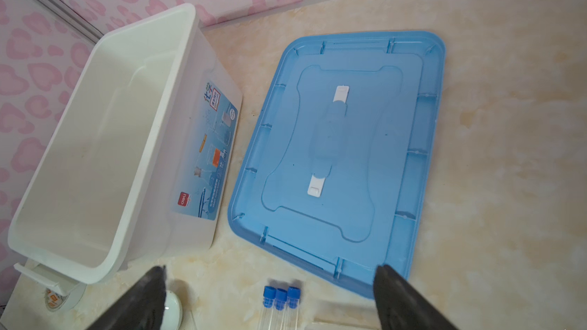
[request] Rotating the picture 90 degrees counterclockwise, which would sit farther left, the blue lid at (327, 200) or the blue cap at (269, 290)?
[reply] The blue lid.
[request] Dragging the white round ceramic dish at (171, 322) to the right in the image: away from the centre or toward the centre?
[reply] Toward the centre.
